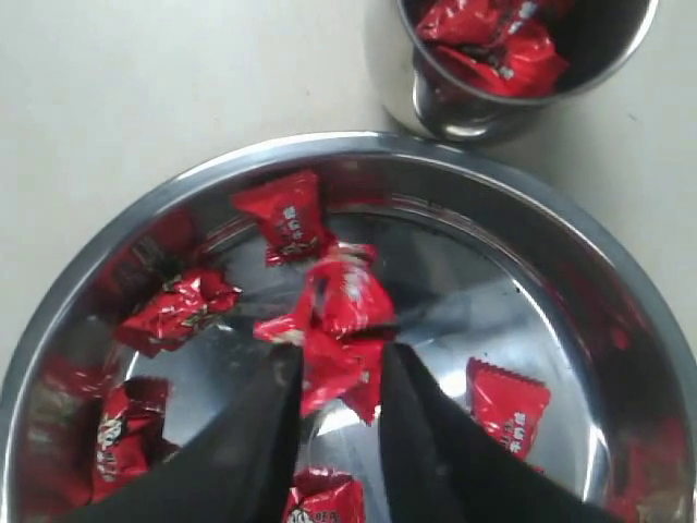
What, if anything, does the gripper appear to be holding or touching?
Possibly red-wrapped pieces between its fingers

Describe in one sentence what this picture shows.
Dark gripper fingers reach over a round, shiny metal dish with small red-wrapped pieces scattered in it, next to a metal cup holding more of them on a pale surface.

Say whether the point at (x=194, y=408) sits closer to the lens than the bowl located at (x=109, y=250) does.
no

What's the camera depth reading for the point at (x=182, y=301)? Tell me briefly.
Roughly 18.4 cm from the viewpoint.

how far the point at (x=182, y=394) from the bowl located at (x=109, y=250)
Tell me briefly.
About 6.9 cm apart.

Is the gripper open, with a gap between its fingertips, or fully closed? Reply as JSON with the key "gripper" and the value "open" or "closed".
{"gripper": "open"}

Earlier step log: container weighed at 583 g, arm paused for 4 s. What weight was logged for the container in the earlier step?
583 g

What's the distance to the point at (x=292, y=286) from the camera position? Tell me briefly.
The point at (x=292, y=286) sits about 20.3 cm away.

